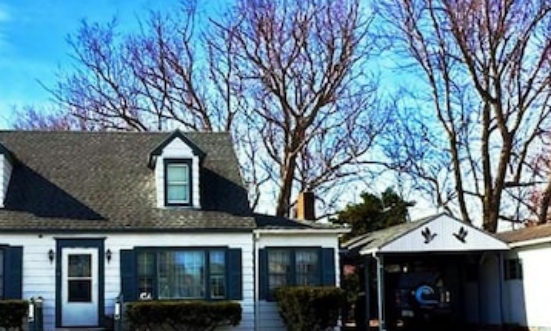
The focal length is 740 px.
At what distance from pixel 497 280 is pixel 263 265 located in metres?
8.57

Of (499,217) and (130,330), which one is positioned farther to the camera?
(499,217)

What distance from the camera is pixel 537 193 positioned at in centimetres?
3396

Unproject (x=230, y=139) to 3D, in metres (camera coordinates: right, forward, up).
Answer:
(-1.45, 23.57, 0.82)

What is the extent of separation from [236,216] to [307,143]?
14535mm

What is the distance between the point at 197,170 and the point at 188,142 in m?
0.83

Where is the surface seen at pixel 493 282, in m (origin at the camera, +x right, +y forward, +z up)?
(6.97, 24.50, -3.79)

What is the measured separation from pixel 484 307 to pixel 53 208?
1445 cm

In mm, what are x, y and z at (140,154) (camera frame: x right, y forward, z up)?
(-4131, 22519, 337)

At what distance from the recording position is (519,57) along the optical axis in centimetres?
3105

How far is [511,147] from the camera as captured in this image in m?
31.8

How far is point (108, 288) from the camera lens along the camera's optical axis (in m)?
18.8

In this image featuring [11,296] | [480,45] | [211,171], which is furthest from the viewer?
[480,45]

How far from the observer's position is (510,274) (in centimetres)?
2365

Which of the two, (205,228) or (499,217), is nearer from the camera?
(205,228)

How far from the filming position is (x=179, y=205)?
2032 centimetres

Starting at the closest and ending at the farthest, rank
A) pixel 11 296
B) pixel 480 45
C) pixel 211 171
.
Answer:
1. pixel 11 296
2. pixel 211 171
3. pixel 480 45

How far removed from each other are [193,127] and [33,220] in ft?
57.0

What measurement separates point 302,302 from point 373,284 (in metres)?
7.12

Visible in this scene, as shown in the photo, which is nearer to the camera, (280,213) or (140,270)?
(140,270)

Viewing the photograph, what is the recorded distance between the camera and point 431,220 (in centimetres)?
2217

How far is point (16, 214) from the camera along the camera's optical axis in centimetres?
1905

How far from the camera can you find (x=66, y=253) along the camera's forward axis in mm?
18817
